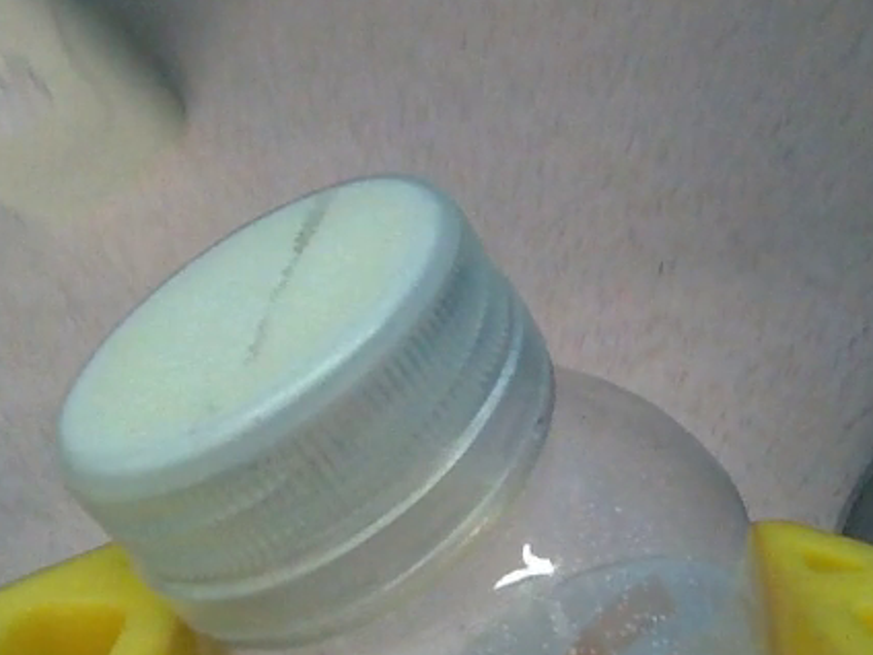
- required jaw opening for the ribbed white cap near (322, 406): 39 mm.
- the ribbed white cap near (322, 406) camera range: 61 mm.
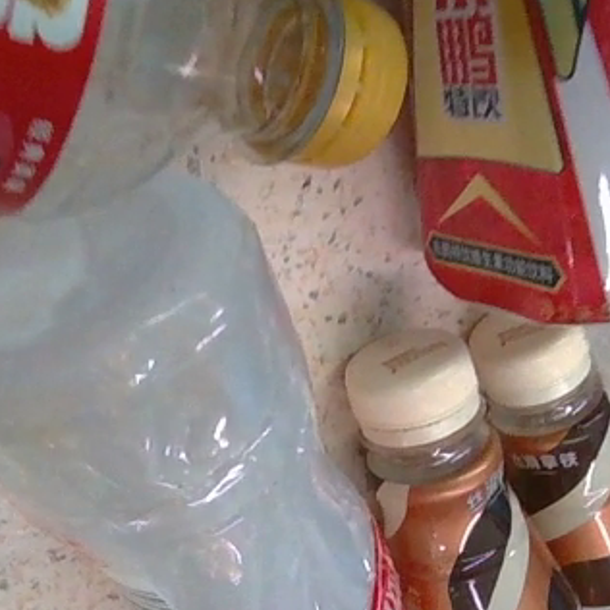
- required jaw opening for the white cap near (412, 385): 31 mm.
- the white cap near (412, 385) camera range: 176 mm.
